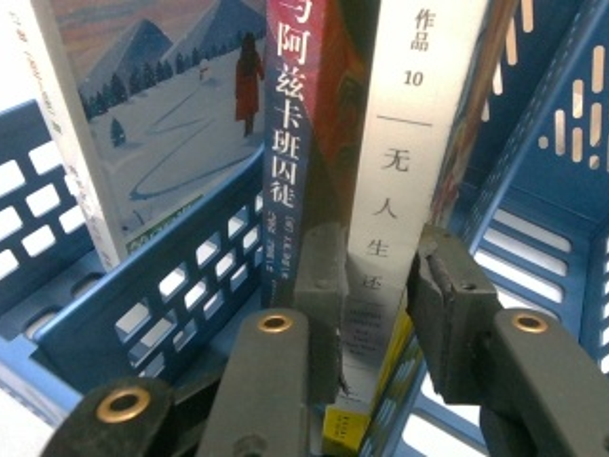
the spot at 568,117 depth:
9.2 inches
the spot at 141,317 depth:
7.9 inches
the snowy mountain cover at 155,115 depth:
6.6 inches
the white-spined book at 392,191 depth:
3.1 inches
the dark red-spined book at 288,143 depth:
4.9 inches
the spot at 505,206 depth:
11.1 inches
